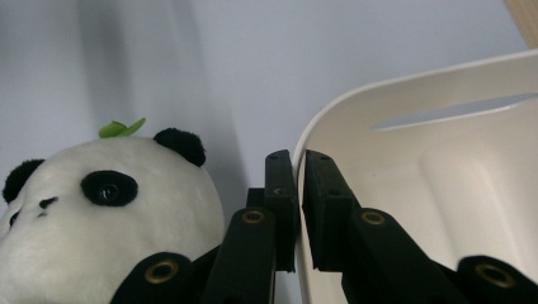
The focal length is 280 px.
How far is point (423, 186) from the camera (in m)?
0.22
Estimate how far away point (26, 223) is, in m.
0.13
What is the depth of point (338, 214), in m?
0.07
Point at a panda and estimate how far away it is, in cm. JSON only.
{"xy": [113, 203], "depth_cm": 14.5}
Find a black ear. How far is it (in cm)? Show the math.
Position in the image: (182, 142)
Edge pixels: (162, 130), (205, 155)
Span in the image = sqrt((205 - 162)^2 + (155 - 130)^2) = 50 px
Physical span: about 3.4 cm
Distance = focal length * physical span / span in the image = 280 * 3.4 / 50 = 19.0 cm
